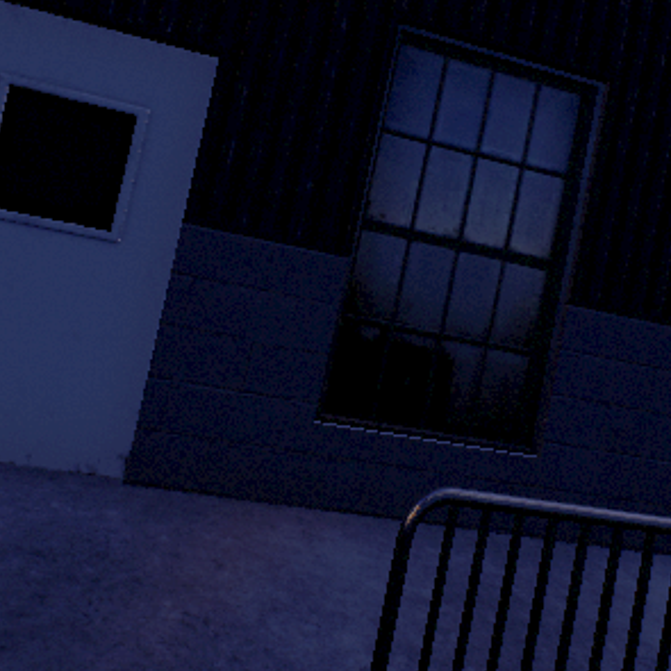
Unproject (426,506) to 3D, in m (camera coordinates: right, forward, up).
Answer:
(0.19, 1.61, -0.35)

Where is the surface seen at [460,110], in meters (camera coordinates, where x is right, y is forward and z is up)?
(0.82, 4.54, 1.48)

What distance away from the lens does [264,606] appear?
3.24m

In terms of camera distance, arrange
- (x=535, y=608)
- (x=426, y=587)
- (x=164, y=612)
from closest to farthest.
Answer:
(x=535, y=608) < (x=164, y=612) < (x=426, y=587)

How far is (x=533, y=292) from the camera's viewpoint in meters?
4.82

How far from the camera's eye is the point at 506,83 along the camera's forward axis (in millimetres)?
4582

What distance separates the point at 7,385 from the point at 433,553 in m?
2.52

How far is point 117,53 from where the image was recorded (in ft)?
13.2

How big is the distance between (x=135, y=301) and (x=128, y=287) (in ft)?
0.29

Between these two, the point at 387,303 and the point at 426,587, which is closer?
the point at 426,587

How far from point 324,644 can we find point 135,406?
1875 millimetres

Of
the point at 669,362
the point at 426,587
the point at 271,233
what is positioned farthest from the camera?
the point at 669,362

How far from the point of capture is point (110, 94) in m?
4.04

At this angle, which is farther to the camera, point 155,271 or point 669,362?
point 669,362

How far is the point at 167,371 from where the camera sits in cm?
425

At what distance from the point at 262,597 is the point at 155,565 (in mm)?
494

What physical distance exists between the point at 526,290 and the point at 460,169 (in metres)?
0.92

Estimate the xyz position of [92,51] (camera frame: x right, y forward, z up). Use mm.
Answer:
(-1389, 3986, 1636)

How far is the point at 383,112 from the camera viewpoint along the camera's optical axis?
4347 mm

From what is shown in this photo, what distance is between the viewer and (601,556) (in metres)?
4.80

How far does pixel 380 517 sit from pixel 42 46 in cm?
339

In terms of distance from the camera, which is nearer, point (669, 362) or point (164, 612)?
point (164, 612)

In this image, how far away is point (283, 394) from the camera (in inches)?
173
